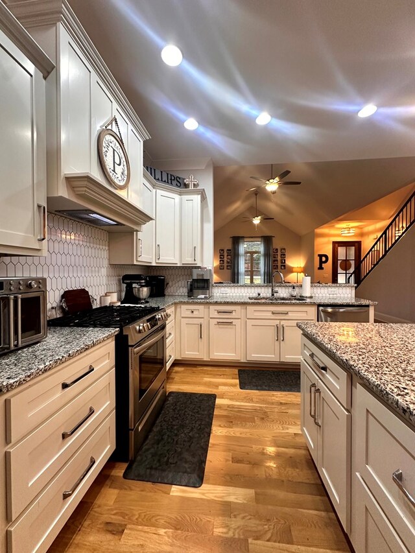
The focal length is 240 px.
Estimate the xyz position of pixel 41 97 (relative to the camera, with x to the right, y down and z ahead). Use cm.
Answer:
(-87, -93, 126)

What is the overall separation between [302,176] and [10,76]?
210 inches

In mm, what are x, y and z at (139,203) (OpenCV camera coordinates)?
(-648, -688, 2289)

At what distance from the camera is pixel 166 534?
3.75ft

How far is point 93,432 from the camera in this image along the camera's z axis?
128 centimetres

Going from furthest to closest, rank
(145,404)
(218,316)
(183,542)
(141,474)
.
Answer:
(218,316)
(145,404)
(141,474)
(183,542)

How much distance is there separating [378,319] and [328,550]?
242 inches

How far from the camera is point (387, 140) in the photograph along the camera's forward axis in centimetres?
312

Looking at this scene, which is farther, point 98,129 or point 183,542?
point 98,129

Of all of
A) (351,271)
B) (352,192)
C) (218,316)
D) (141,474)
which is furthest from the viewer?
(351,271)

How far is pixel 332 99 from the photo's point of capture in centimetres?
242

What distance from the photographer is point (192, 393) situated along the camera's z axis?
2467 millimetres

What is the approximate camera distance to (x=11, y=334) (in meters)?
1.03

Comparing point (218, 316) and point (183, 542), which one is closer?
point (183, 542)

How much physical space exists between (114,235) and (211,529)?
2.48 meters

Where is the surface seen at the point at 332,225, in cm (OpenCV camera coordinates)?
(434, -178, 840)

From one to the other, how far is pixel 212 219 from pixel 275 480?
3148 mm

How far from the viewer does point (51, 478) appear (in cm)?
98

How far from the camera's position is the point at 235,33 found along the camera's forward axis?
1.77 meters

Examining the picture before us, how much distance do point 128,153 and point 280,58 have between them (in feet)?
4.83

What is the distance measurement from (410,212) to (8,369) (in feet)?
25.5

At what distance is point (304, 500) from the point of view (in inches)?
51.6
